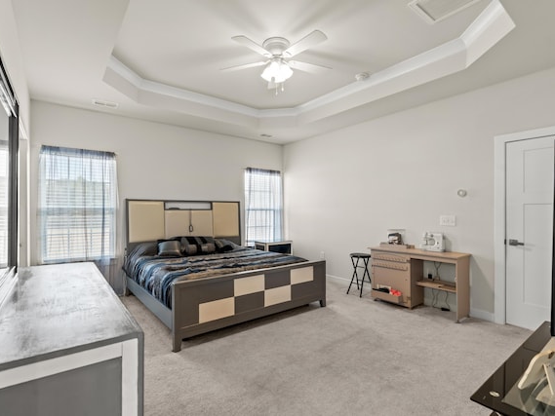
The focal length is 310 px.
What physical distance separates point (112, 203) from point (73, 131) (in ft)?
3.68

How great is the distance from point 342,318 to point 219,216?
2.86 metres

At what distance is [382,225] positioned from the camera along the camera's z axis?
4819mm

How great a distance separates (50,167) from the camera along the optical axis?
13.4 ft

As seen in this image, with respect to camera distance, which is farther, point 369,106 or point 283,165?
point 283,165

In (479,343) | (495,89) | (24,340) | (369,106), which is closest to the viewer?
(24,340)

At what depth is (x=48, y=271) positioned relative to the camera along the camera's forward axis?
194 cm

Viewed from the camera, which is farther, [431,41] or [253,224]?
[253,224]

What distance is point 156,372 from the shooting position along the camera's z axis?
8.08 feet

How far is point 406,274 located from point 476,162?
1610 millimetres

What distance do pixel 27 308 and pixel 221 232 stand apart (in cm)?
434

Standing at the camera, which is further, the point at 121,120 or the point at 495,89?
the point at 121,120

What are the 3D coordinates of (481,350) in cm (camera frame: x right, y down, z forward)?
(187, 131, 290)

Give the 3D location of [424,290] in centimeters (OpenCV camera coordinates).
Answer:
(200, 113, 428)

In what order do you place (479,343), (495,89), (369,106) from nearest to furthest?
(479,343), (495,89), (369,106)

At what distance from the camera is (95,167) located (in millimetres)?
4416

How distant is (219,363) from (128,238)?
284cm

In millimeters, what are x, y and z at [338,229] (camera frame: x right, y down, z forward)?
(1081, 379, 5517)

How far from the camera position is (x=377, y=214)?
16.0ft

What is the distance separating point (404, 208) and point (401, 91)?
1662mm

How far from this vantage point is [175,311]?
286 cm

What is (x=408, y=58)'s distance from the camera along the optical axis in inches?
141

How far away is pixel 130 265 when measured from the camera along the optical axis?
4.35 meters
